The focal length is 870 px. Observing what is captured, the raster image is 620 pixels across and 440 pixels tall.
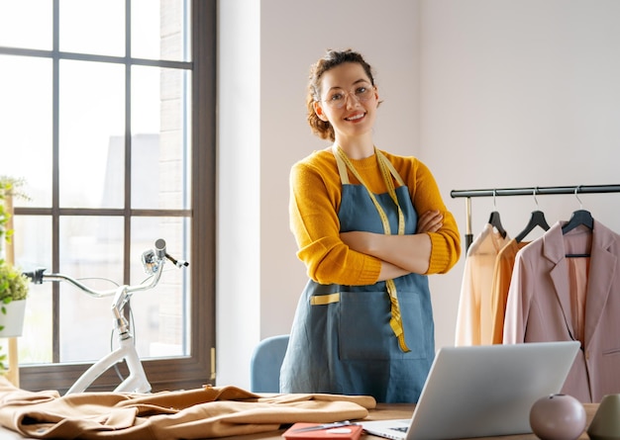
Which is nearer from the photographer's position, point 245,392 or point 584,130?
point 245,392

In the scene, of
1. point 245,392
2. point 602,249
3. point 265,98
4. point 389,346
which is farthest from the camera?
point 265,98

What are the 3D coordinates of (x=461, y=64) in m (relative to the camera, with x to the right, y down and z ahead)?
(0.60, -0.62, 3.47)

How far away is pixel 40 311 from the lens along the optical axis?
324 centimetres

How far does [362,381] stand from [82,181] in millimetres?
1553

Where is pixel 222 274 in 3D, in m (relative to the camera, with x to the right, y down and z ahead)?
(-0.35, 0.22, 3.48)

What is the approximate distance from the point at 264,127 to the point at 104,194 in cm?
68

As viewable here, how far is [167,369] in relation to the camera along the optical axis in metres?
3.44

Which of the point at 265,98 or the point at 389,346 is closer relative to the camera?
the point at 389,346

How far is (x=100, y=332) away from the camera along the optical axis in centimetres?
337

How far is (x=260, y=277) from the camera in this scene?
3258 millimetres

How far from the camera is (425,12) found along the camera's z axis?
11.9ft

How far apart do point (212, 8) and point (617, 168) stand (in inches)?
67.3

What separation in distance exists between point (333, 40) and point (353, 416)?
2.08m

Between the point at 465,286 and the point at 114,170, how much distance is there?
1.42 metres

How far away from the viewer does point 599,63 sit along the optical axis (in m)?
2.90

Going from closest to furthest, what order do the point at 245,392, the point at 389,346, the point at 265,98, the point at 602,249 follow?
the point at 245,392 < the point at 389,346 < the point at 602,249 < the point at 265,98

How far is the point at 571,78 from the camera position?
9.86 ft

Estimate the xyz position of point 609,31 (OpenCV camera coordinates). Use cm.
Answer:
(98, -62, 286)

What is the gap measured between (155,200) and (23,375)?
2.73 ft

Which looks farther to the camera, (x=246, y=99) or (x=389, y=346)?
(x=246, y=99)

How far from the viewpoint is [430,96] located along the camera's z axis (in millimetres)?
3607

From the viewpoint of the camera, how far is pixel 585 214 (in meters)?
2.80
